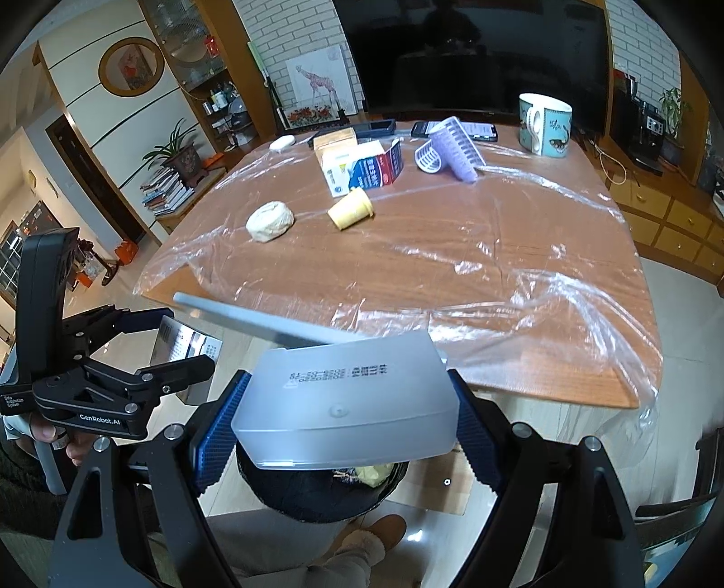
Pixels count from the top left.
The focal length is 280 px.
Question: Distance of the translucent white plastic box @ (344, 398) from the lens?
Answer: ~9.5 centimeters.

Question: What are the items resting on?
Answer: They are on a wooden table covered with a clear plastic sheet.

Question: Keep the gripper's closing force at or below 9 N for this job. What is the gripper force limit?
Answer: 9 N

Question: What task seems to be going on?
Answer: Someone is using hand-held grippers to clear items from a table, holding a plastic container over a bin.

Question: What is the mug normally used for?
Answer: Holding drinks

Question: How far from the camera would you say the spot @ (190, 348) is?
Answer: ~17.0 centimeters.

